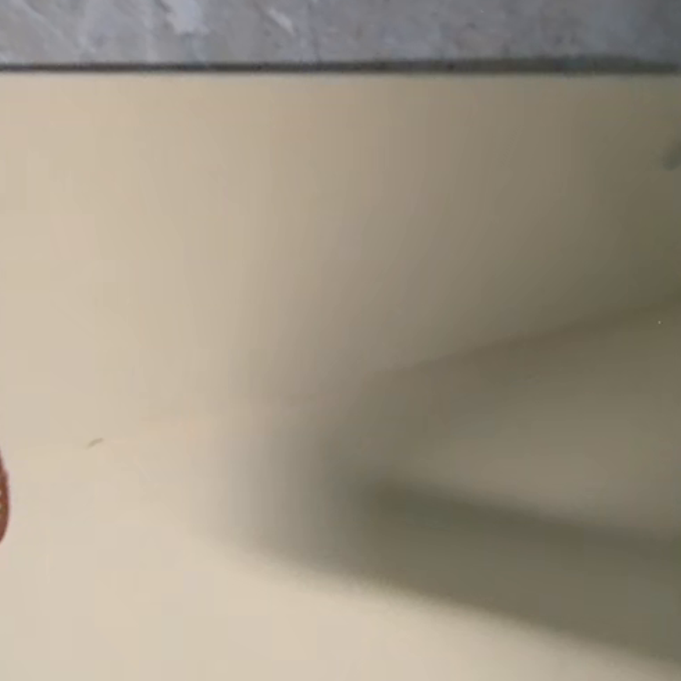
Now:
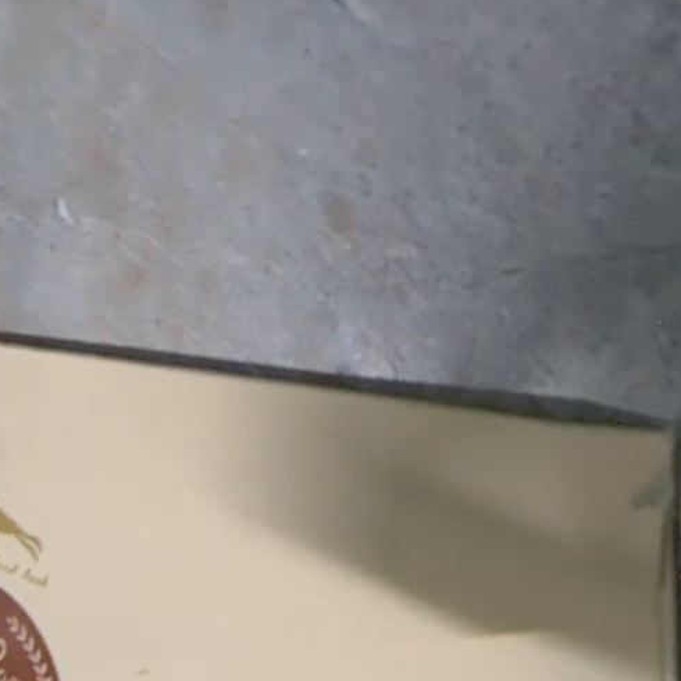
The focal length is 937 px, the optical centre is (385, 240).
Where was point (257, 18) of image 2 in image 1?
out of view
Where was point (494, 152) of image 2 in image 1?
out of view
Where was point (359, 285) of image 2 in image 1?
out of view
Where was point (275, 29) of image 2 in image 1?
out of view
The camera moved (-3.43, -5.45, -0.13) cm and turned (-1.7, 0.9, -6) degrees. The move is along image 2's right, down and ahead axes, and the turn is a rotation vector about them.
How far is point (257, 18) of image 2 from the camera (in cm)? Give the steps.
In image 1: out of view, so can't triangulate
Depth ~ 9.8 cm
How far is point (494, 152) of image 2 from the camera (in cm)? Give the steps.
In image 1: out of view, so can't triangulate
Depth ~ 8.9 cm
